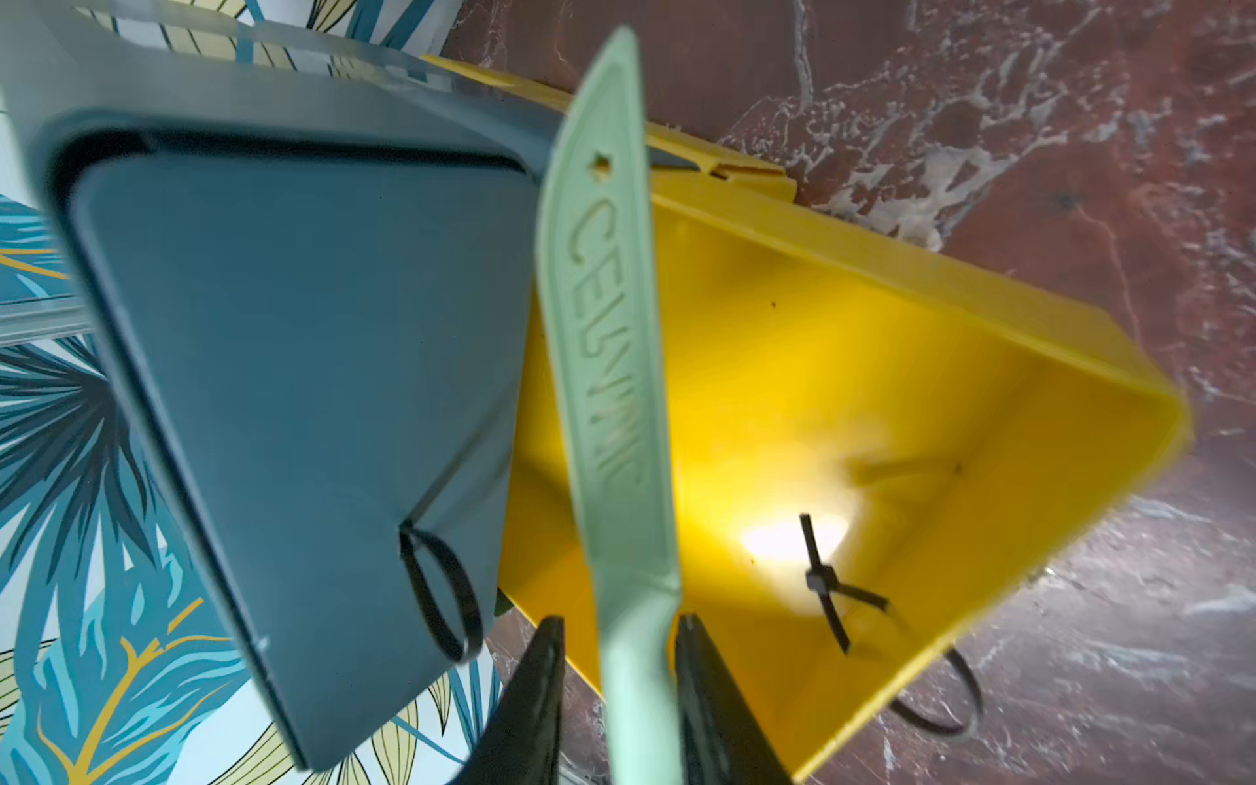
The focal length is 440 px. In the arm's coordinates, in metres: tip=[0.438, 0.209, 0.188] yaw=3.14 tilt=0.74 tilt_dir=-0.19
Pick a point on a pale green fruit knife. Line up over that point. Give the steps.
Pale green fruit knife: at (595, 233)
Where the gripper would land: (619, 637)
Error right in the image ≈ -0.003 m
Error up in the image ≈ 0.078 m
Image right, in the arm's axes = (cos(yaw), sin(yaw)) = (cos(3.14), sin(3.14)) = (-1.000, 0.002)
Image up, in the arm's axes = (-sin(yaw), cos(yaw)) = (-0.002, -1.000)
Move = error right × image right + error up × image up = -0.003 × (-1.000, 0.002) + 0.078 × (-0.002, -1.000) = (0.003, -0.078) m
New position = tip + move = (0.438, 0.209) + (0.003, -0.078) = (0.441, 0.131) m
Length of the move = √(0.003² + (-0.078)²) = 0.078 m
Lined up before the move (within 0.02 m)? 0.078 ≥ 0.02, so no
